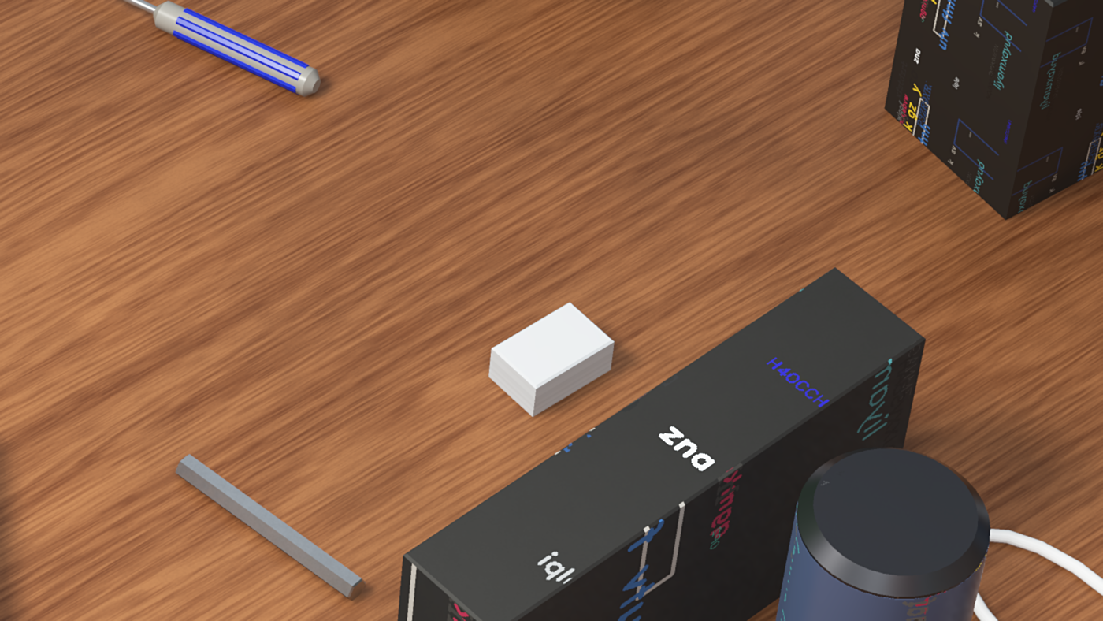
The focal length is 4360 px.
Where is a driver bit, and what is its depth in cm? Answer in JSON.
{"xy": [270, 527], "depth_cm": 132.4}
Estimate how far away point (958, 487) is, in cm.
118.8
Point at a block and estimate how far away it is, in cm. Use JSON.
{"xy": [551, 359], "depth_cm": 136.9}
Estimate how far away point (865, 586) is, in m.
1.166
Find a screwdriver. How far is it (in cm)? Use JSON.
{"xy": [233, 47], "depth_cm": 146.1}
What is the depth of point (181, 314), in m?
1.390
